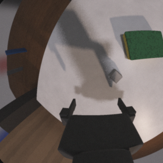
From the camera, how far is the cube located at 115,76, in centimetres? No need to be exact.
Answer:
roughly 16 centimetres
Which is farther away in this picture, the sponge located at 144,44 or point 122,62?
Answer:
point 122,62
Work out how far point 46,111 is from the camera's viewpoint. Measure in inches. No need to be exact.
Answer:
roughly 20 inches
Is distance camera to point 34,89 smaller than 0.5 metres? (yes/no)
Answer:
no
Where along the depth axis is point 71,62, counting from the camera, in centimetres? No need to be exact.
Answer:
roughly 22 centimetres
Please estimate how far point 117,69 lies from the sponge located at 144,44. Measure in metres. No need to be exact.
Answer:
roughly 0.09 metres
